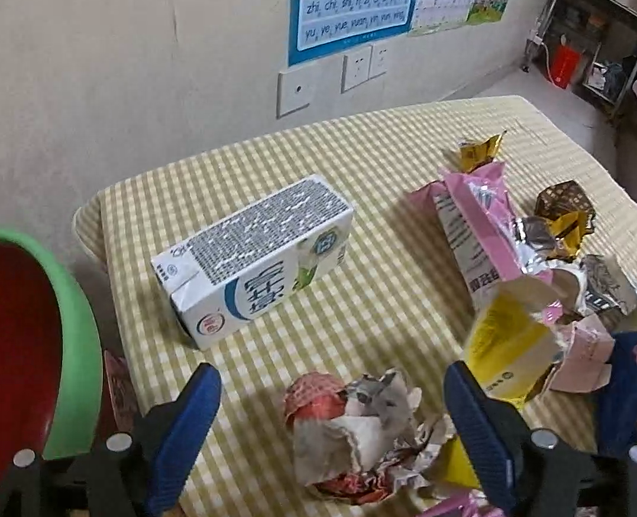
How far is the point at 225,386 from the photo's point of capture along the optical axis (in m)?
0.188

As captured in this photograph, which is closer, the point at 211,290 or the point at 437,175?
the point at 211,290

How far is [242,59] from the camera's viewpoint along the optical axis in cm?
47.2

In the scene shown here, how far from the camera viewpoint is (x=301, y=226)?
192mm

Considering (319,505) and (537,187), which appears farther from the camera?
(537,187)

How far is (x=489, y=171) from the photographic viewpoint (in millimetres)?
243

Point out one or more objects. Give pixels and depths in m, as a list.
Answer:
- dark blue wrapper (627, 375): 0.164 m
- milk carton (260, 269): 0.179 m
- torn yellow carton (508, 345): 0.152 m

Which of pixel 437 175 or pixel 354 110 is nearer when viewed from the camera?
pixel 437 175

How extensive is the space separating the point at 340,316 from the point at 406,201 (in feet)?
0.388

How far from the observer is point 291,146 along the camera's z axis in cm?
31.5

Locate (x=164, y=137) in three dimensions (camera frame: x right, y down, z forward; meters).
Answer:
(-0.214, -0.169, 0.456)

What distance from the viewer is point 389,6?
62.2 centimetres

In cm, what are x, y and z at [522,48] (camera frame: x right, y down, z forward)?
(115.6, -123.6, 160.1)

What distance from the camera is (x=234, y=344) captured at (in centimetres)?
20.4

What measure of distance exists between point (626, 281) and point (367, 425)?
0.252 metres

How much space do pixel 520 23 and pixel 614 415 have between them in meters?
1.913

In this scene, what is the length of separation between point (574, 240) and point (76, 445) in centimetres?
35.7

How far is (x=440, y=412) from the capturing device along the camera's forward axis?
0.187 metres
